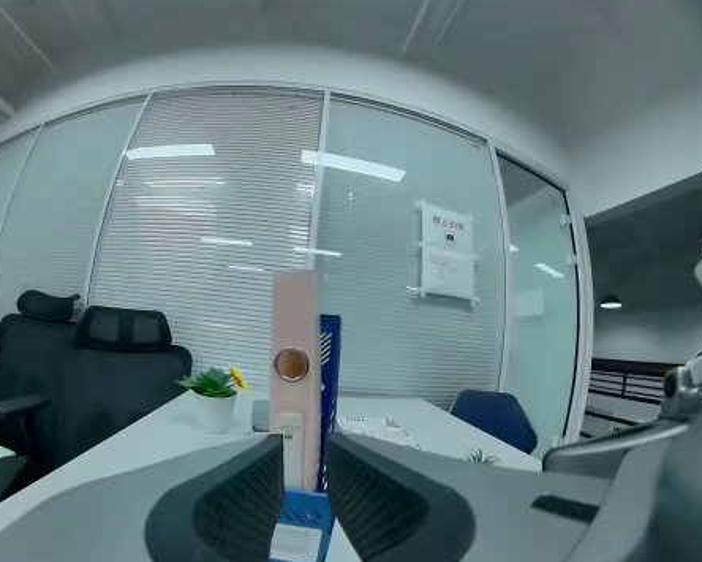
Which one is deeper in the image, point x=467, y=364 or point x=203, y=382?
1) point x=467, y=364
2) point x=203, y=382
1

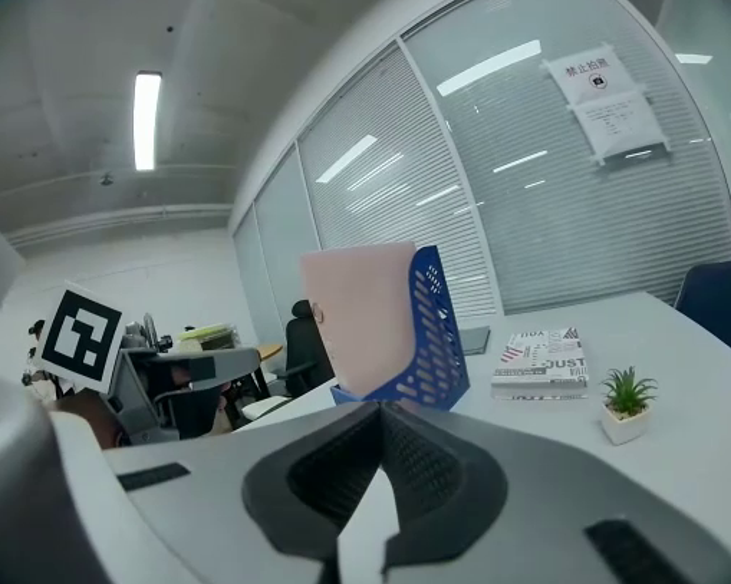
Which one is deeper in the image, point x=250, y=248 or point x=253, y=180?
1) point x=250, y=248
2) point x=253, y=180
1

